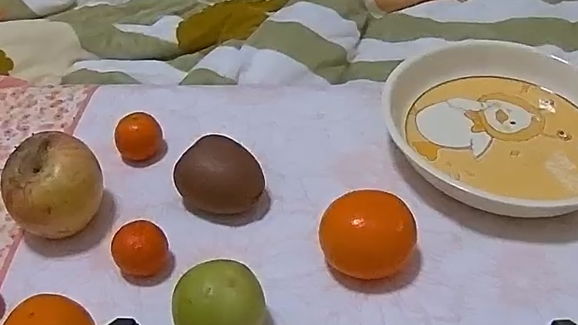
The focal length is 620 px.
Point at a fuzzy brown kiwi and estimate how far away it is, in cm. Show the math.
Location: (219, 174)
Edge pixels: (183, 154), (256, 207)
Span in the image = √((256 − 183)² + (207 − 154)²) = 90 px
Actual span ≈ 6.2 cm
Depth = focal length × actual span / span in the image = 620 × 6.2 / 90 = 42.7 cm
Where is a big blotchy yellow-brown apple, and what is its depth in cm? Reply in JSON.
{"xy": [51, 185], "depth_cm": 36.3}
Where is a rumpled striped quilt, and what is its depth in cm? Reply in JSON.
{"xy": [207, 0], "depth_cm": 102.0}
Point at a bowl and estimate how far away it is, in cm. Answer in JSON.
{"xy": [511, 204], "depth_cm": 38.3}
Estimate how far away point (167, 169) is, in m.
0.452
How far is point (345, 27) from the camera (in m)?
0.912
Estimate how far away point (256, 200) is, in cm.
41.0
